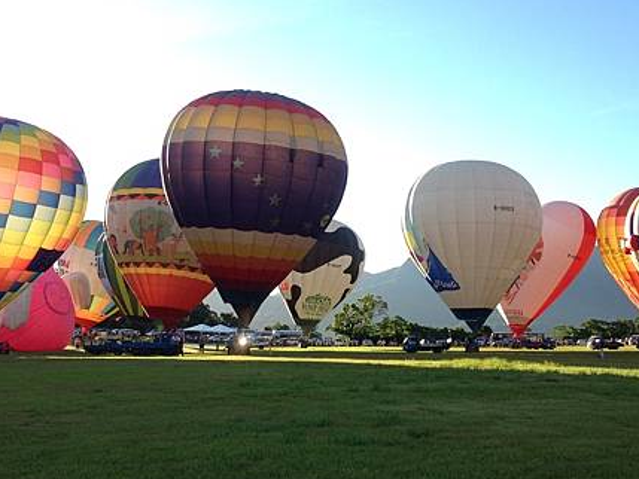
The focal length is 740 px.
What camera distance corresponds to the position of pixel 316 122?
33.8 m

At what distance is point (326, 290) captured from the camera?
198 ft

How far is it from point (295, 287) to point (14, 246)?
31382mm

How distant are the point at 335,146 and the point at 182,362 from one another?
499 inches

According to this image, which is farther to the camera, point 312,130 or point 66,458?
point 312,130

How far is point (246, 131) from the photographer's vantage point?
3185cm

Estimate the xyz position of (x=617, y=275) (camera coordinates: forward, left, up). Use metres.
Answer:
(47.73, -19.11, -2.33)

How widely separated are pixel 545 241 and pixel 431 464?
4644 cm

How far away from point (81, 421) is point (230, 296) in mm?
23799

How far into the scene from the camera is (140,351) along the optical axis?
35.2 m

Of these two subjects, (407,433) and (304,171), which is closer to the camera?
(407,433)

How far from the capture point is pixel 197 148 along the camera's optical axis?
32236 mm

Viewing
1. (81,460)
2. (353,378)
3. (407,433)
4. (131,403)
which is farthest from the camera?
(353,378)

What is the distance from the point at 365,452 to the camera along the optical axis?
26.1 feet

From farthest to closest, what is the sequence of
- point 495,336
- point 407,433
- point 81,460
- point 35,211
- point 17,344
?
point 495,336
point 17,344
point 35,211
point 407,433
point 81,460

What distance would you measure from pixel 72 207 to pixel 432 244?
20.0m

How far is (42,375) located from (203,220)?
14061 millimetres

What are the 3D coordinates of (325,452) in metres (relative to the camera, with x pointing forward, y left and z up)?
(7.93, -0.06, -2.25)

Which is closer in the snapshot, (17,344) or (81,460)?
(81,460)

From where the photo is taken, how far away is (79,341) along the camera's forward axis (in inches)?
1921

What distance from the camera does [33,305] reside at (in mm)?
36385

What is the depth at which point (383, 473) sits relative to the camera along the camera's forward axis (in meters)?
6.92

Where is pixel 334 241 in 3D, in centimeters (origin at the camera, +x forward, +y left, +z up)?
(5977, -120, -17)
